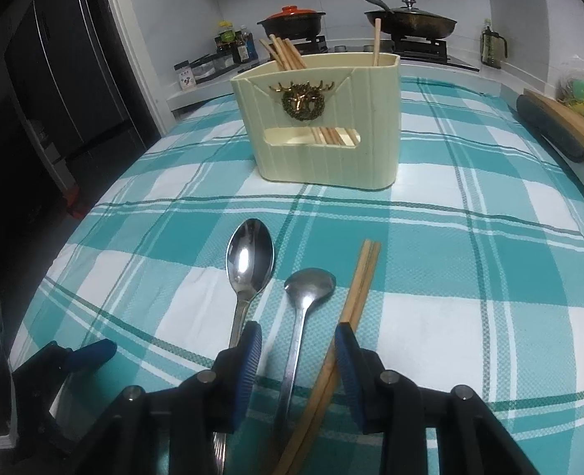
Tell me how far into the scene point (288, 429) sits, measured from the camera.
[1] 71 millimetres
[2] 188 millimetres
[3] 116 millimetres
=> 3
Estimate the camera's range to point (416, 323).
[1] 213 millimetres
[2] 146 millimetres
=> 2
Estimate the camera's range to point (510, 317).
[1] 126 millimetres
[2] 44 millimetres
[3] 74 millimetres
=> 1
How far into the scene is point (459, 286), counting from the camera?
[1] 109 millimetres
[2] 311 millimetres
[3] 155 millimetres
[4] 220 millimetres
=> 3
Not the pixel distance, the real one: how far is point (181, 93) from point (459, 286)?
[1] 919 millimetres
[2] 509 millimetres
=> 1
Looking at this photo, would you say point (489, 325) is nearer to the camera than point (165, 254)?
[1] No
[2] Yes
=> 2
